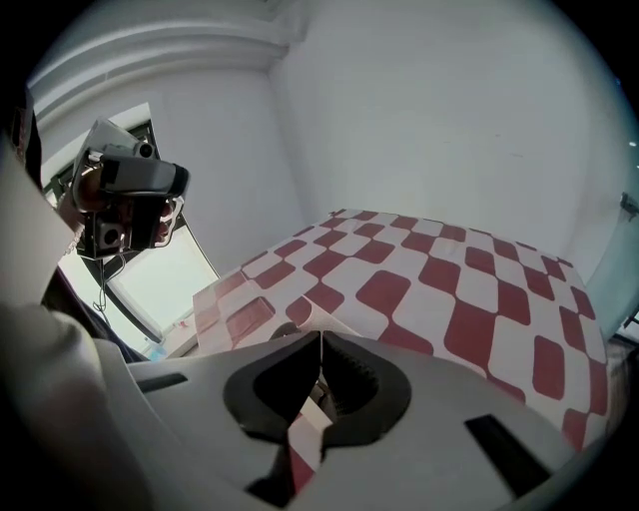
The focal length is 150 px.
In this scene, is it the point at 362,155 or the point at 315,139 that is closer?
the point at 362,155

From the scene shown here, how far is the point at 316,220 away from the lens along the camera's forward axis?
1.533m

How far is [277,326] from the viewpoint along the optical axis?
0.209 m

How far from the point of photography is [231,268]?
3.857 feet

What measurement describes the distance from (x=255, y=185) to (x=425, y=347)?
4.629 ft

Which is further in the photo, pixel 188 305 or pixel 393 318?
pixel 188 305

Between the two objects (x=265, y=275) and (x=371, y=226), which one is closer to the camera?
(x=265, y=275)

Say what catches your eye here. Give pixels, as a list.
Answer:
- bright window (171,289)

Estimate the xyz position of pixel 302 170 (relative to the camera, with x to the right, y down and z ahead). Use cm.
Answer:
(-18.4, -79.9, 127.7)

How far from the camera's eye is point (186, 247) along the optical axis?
108.5 cm

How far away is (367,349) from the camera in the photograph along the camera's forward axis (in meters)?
0.074

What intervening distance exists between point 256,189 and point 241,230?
1.217 feet

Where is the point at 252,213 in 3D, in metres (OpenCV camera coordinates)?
(-0.596, -0.371, 1.194)

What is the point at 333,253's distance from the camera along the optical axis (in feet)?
1.133

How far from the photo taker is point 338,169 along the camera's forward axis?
1054 mm

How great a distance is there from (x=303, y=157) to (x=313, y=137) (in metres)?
0.211

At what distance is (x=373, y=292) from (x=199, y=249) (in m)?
1.554

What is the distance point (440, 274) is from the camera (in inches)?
8.70
